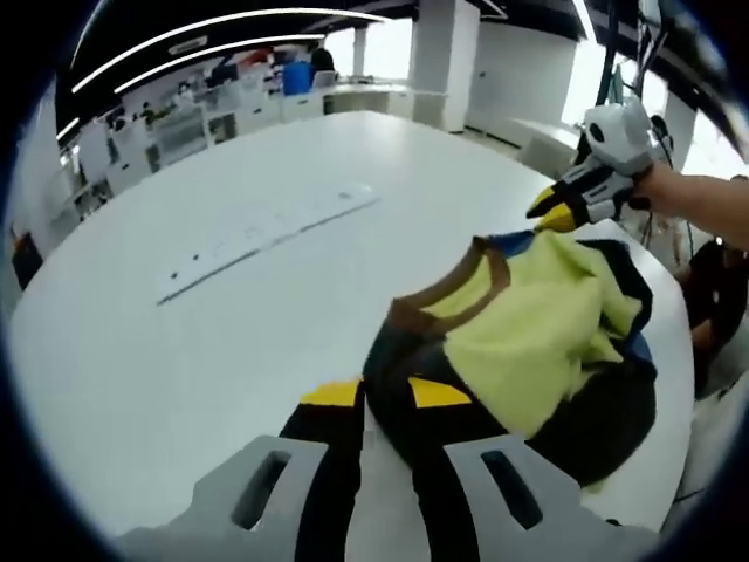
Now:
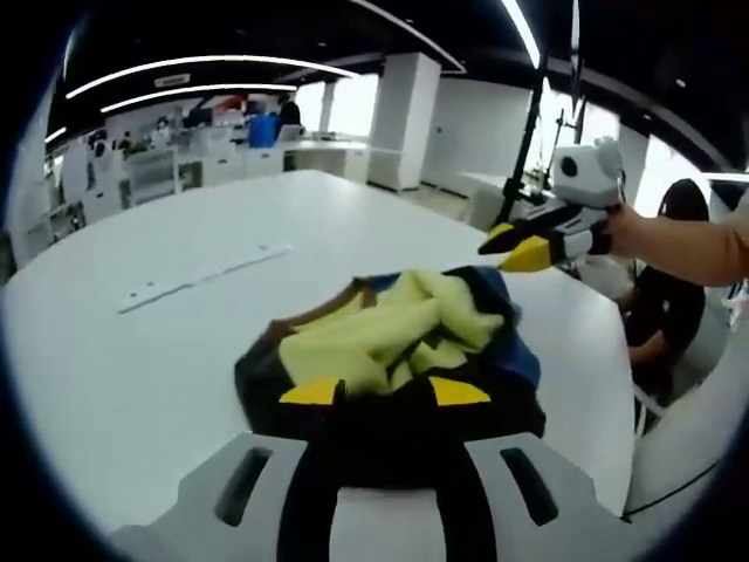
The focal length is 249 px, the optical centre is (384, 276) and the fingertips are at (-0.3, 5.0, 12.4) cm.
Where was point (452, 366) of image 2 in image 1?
[620, 360]
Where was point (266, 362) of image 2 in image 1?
[423, 361]
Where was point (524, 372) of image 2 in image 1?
[651, 361]
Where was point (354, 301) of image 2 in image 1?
[480, 269]
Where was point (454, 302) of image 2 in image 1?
[609, 283]
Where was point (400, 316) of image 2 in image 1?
[570, 303]
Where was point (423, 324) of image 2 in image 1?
[596, 313]
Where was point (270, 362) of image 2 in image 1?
[431, 362]
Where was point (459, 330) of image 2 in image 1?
[613, 316]
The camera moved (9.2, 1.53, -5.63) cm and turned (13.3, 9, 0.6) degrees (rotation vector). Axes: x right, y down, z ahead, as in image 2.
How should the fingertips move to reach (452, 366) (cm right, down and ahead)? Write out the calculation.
Match in image 1: (620, 360)
Lens distortion: too large to triangulate
Depth by eye ≈ 17.3 cm
Right of the camera ≈ 5.1 cm
Down from the camera ≈ 6.7 cm
From the fingertips = (right, down, depth) - fingertips = (5.1, 6.7, 17.3) - (-0.3, 5.0, 12.4) = (5.4, 1.7, 4.9) cm
Between the fingers? no
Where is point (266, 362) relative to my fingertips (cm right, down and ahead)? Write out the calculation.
Match in image 1: (423, 361)
Lens distortion: too large to triangulate
Depth by eye ≈ 16.5 cm
Right of the camera ≈ -8.9 cm
Down from the camera ≈ 6.5 cm
From the fingertips = (right, down, depth) - fingertips = (-8.9, 6.5, 16.5) - (-0.3, 5.0, 12.4) = (-8.6, 1.5, 4.1) cm
Between the fingers? no
